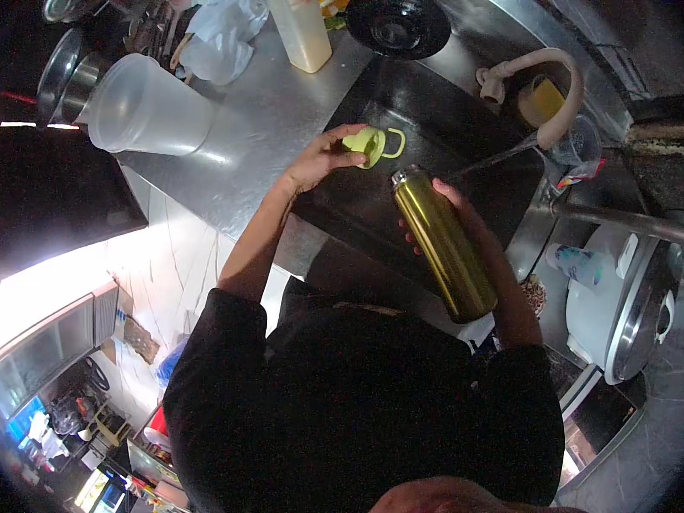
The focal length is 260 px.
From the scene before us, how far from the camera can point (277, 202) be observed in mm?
353

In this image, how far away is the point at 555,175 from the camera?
43.9cm

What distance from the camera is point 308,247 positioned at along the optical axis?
522 millimetres

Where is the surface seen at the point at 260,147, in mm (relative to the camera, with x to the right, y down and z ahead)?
(-158, -210, 461)

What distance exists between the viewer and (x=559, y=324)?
0.538m

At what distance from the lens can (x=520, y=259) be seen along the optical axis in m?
0.509

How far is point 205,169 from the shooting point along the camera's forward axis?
476 millimetres

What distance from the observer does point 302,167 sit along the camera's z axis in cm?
34.6

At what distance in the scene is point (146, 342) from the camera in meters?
1.834

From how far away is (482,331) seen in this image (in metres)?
0.535

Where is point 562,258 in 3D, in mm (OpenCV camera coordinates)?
(486, 8, 427)

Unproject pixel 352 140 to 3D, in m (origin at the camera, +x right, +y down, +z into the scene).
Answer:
(0.015, -0.173, 0.365)

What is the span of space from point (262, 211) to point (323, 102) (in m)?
0.266
